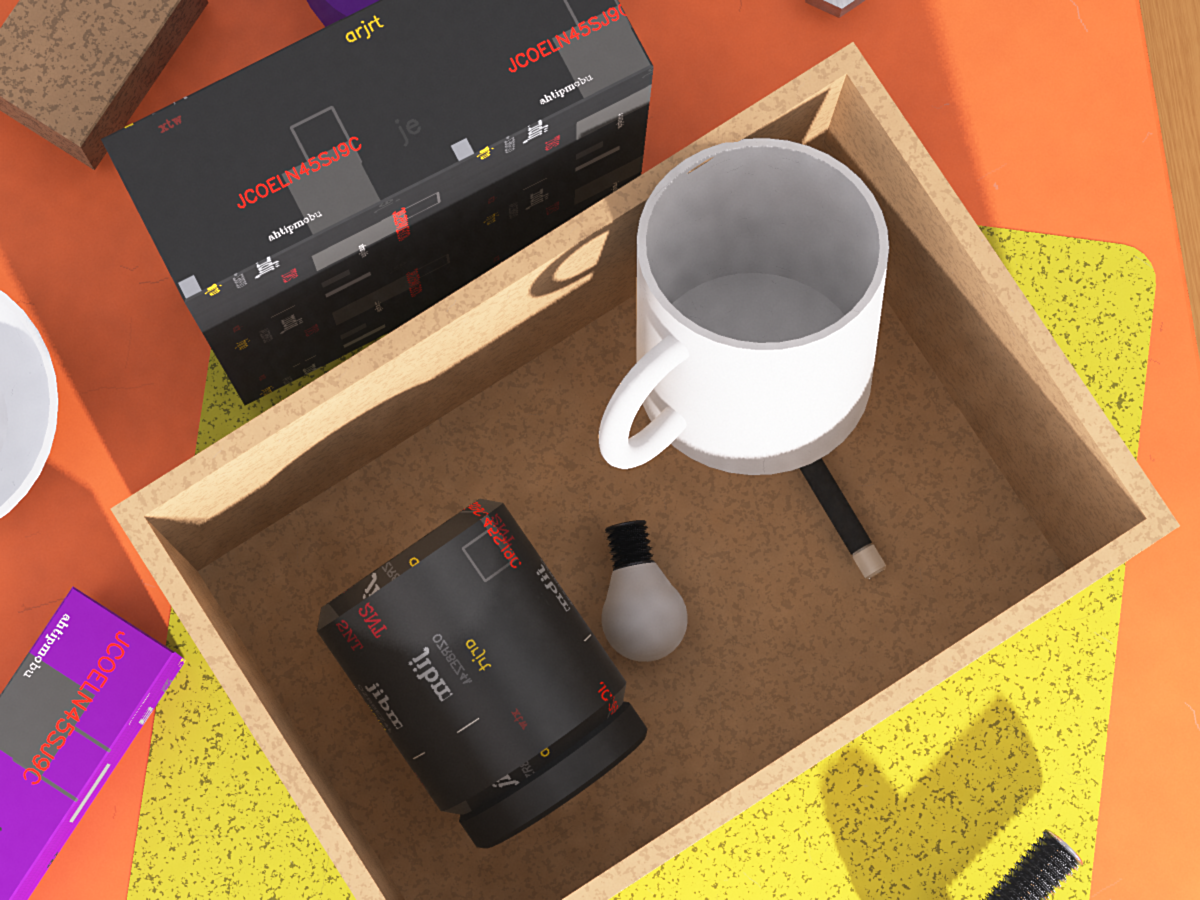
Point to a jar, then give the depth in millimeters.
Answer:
[483,674], 1126 millimeters

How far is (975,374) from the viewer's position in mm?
1207

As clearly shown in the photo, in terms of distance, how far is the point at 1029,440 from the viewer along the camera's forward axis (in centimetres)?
118.9

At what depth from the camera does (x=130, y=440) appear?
1266 millimetres

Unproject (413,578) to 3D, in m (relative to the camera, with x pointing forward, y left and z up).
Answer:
(1.126, 0.065, -0.045)

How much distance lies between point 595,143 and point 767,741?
254mm

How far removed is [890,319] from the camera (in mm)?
1274

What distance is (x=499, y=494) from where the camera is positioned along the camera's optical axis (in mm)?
1262

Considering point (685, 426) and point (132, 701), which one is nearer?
point (685, 426)

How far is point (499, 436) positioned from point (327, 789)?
170 millimetres

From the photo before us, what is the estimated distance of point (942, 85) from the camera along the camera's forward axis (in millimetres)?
1292

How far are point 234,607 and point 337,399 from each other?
175 mm

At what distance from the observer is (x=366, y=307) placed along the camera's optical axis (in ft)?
3.964

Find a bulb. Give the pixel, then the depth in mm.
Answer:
(640, 598), 1225 mm

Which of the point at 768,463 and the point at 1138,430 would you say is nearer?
the point at 768,463

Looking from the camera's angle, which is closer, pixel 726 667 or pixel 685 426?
pixel 685 426

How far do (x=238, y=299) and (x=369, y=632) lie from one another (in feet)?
0.418

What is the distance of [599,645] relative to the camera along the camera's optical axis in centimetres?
116.2

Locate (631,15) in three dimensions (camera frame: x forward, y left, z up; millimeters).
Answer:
(1295, -13, 173)
